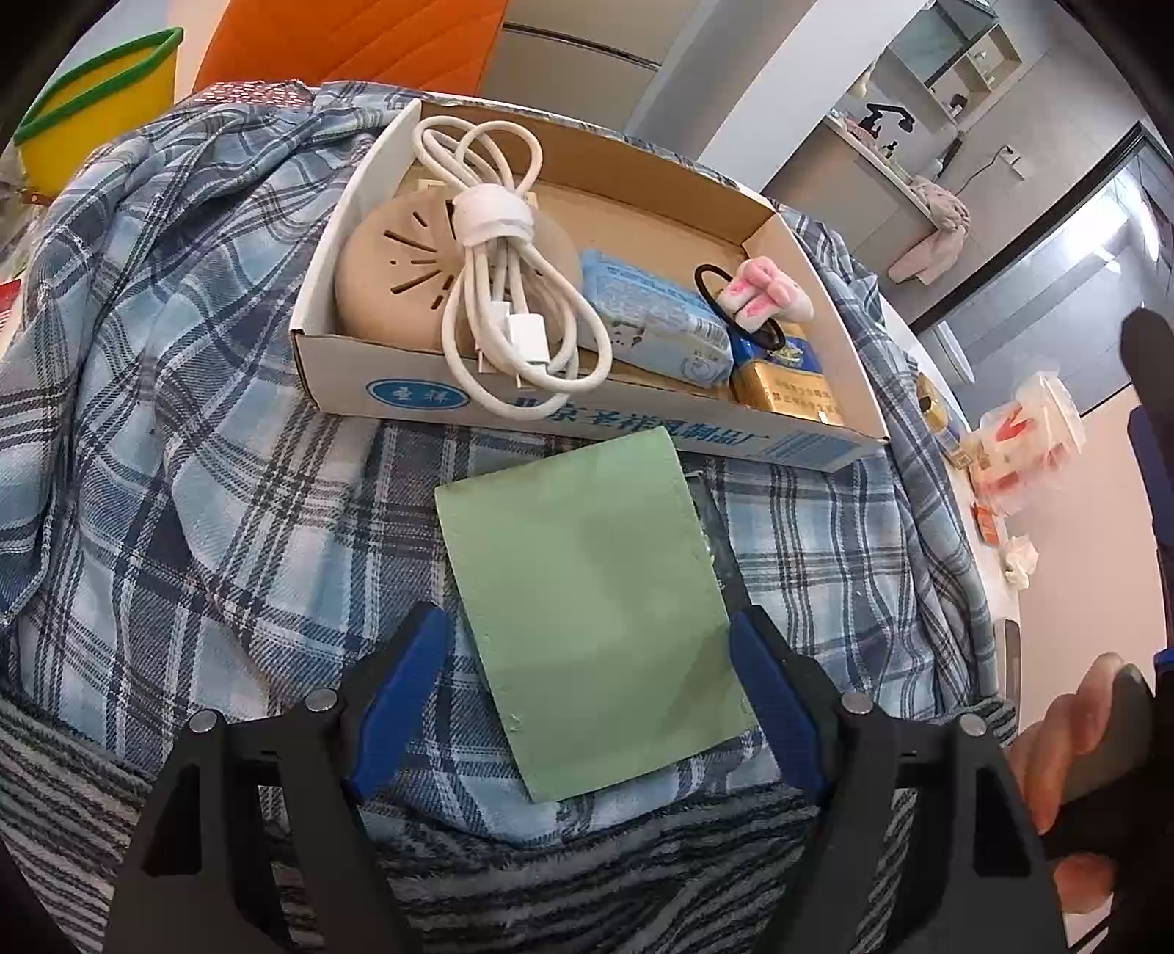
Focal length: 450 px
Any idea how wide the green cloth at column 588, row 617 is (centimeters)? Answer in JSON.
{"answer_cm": 6.7}
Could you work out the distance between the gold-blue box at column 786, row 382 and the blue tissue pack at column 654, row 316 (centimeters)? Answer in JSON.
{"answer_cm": 7.4}
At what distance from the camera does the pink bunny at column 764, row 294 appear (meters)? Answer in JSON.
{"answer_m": 0.191}
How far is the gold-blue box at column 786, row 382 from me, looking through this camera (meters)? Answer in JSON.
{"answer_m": 0.192}
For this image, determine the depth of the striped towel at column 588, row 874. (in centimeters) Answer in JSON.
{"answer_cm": 8.3}
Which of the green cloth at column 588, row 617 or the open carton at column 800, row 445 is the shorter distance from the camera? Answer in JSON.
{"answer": "green cloth"}
